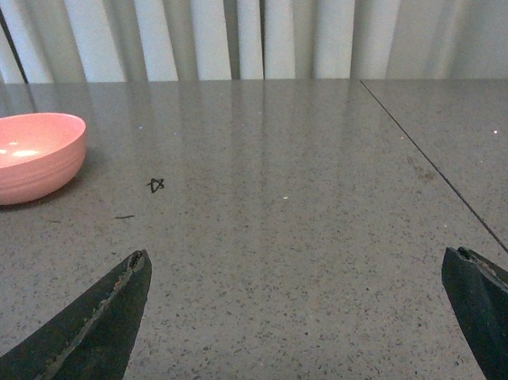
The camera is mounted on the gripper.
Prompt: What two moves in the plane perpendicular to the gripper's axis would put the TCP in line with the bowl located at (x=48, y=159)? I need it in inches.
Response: 7.4 in left and 2.8 in down.

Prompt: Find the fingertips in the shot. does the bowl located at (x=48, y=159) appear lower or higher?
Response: Higher.

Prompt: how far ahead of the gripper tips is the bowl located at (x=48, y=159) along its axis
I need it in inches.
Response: 7.8 in forward.

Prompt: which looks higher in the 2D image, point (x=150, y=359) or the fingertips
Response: The fingertips.

